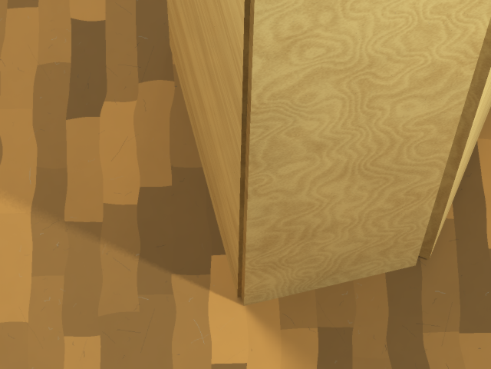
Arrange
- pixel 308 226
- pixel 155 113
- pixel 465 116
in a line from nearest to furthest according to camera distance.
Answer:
pixel 465 116, pixel 308 226, pixel 155 113

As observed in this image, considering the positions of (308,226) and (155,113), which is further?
(155,113)

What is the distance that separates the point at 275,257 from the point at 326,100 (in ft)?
0.870

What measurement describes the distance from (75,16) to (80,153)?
0.142 m

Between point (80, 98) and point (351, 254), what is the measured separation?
0.304 m

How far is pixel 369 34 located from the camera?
982mm

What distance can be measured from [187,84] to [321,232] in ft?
0.692

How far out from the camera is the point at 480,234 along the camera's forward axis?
140.5 centimetres

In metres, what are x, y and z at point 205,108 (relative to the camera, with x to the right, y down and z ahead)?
(-0.033, -0.061, 1.287)

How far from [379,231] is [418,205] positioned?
0.046m

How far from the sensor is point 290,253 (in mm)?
1288

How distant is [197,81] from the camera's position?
1.300 m

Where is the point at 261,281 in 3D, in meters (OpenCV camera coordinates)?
(0.013, 0.081, 1.331)

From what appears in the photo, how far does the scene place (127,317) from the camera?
1.369m

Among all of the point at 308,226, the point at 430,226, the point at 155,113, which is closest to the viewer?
the point at 308,226

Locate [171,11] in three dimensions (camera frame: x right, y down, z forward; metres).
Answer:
(-0.065, -0.151, 1.387)

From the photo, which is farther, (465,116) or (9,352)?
(9,352)

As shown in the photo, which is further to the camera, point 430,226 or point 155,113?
point 155,113

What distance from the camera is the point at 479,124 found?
1.315 metres

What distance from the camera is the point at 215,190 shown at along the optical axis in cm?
135.9

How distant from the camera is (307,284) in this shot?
4.483 feet

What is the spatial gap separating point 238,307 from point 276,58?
0.437m

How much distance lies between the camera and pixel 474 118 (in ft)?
3.755
